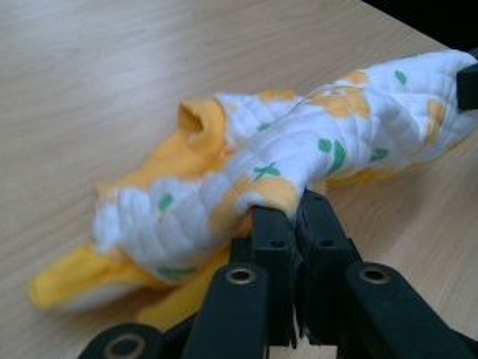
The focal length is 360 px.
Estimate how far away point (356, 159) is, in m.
0.15
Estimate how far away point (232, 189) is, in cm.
11.3
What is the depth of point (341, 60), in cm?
39.3
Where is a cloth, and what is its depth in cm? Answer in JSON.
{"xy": [260, 144], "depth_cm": 13.3}
